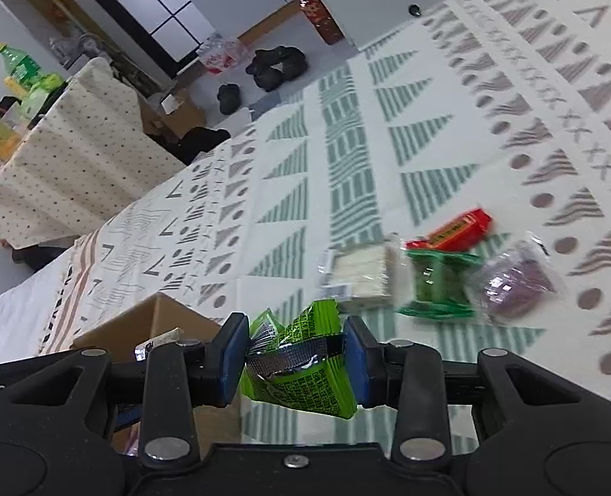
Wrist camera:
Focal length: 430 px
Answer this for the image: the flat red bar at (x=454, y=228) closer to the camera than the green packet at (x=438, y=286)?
no
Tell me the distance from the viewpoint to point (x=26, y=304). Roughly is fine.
Point (x=26, y=304) appears at a camera distance of 87 centimeters.
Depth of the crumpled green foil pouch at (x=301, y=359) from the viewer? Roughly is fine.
The crumpled green foil pouch at (x=301, y=359) has a depth from the camera of 13 centimeters.
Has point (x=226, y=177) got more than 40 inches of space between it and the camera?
no
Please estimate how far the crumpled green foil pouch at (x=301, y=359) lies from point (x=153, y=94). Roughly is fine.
The segment joining the crumpled green foil pouch at (x=301, y=359) and point (x=153, y=94) has a length of 329 centimeters.
